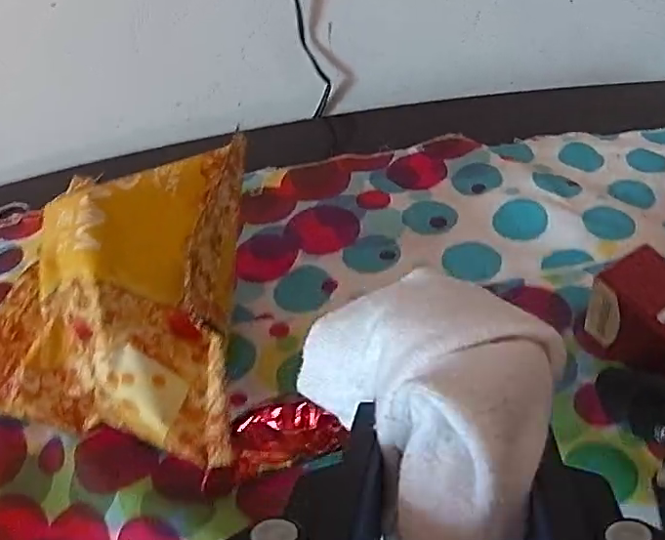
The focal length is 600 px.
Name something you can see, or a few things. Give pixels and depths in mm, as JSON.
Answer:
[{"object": "white rolled sock", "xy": [459, 425], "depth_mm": 90}, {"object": "crumpled wrapper", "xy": [137, 308], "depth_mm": 183}]

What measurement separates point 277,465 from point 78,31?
0.262 metres

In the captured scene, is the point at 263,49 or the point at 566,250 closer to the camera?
the point at 566,250

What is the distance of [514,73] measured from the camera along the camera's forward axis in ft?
1.162

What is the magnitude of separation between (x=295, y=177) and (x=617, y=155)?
0.170 m

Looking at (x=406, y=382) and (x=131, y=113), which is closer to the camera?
(x=406, y=382)

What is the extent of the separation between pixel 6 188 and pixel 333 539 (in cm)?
35.1

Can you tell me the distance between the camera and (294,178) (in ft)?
0.998

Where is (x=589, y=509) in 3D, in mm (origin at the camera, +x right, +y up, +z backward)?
(37, -36, -79)

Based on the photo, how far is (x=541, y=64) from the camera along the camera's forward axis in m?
0.350

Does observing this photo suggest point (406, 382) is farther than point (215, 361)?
No

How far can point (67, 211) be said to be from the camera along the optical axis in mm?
189

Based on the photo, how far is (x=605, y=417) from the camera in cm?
18.1

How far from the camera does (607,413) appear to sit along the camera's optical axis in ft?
0.596

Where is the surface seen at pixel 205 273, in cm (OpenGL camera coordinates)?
(-4.2, -0.1, -19.7)

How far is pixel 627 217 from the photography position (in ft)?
0.808

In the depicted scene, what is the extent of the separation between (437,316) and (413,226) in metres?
0.160

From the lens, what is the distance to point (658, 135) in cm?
30.0
